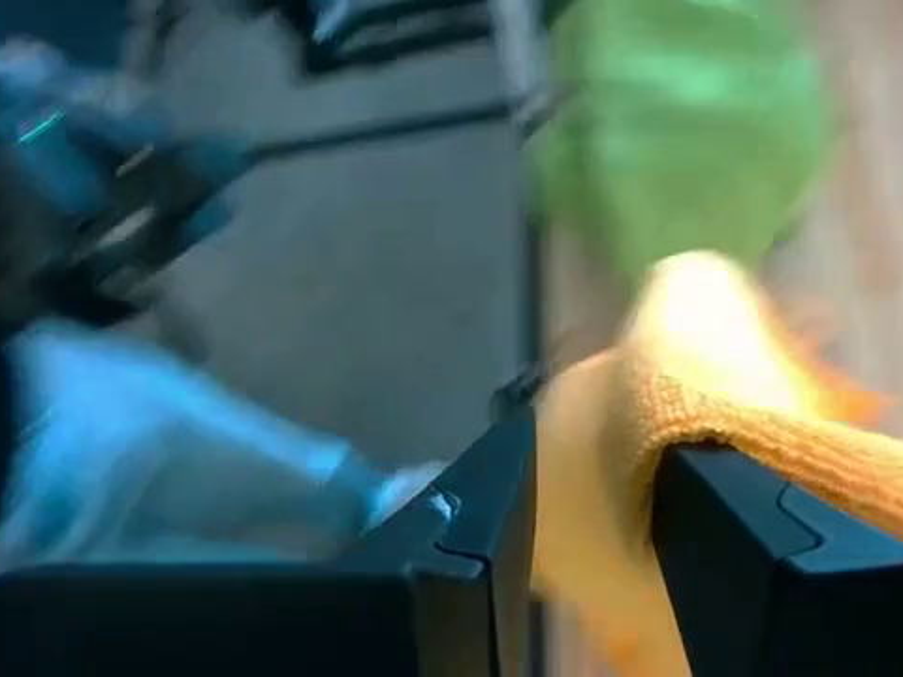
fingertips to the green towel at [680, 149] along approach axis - 31.1 cm
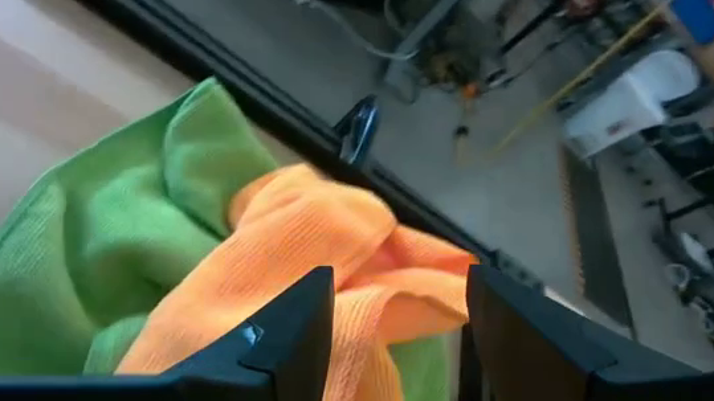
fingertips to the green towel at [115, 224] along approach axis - 7.6 cm
